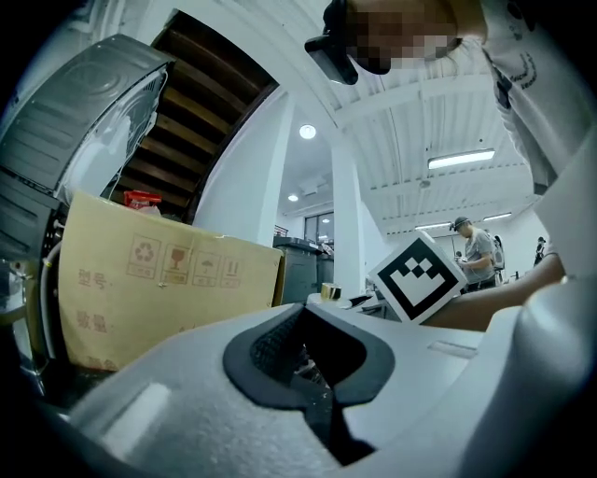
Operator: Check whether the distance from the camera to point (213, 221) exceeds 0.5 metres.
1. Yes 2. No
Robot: 1
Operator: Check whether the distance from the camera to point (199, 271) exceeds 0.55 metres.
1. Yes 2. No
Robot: 2
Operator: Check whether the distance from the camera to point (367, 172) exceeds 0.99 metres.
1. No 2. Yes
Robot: 2
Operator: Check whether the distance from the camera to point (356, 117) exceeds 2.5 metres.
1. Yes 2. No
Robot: 2
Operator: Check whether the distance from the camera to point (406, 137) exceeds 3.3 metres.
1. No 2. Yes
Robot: 1
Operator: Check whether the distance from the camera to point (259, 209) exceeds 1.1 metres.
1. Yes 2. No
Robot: 2
